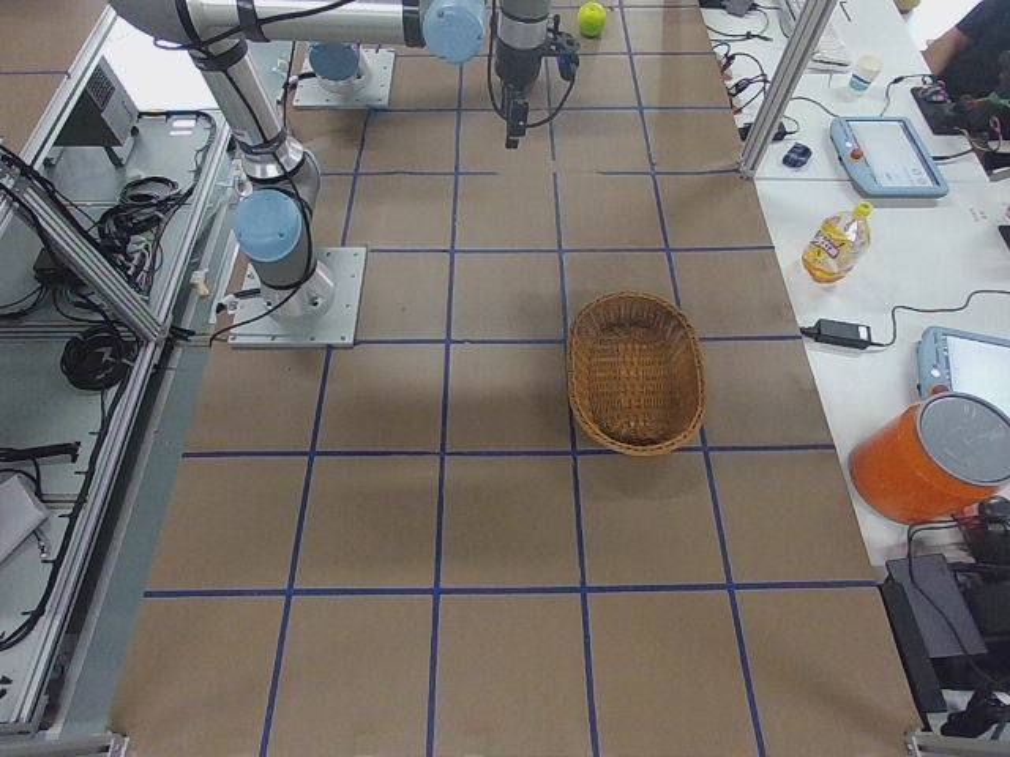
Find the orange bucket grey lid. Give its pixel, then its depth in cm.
(939, 456), 91.7 cm
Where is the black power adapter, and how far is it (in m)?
(841, 333), 1.253 m
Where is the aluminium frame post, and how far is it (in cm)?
(808, 37), 110.6 cm
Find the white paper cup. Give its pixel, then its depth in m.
(870, 68), 1.641 m
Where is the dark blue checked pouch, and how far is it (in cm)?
(799, 153), 152.3 cm
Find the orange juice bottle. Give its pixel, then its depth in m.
(840, 243), 1.261 m
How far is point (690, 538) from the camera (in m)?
0.983
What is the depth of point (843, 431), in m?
1.160
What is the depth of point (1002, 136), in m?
1.789
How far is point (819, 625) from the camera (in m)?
0.916
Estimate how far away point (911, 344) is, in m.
1.256
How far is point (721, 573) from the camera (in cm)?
95.5
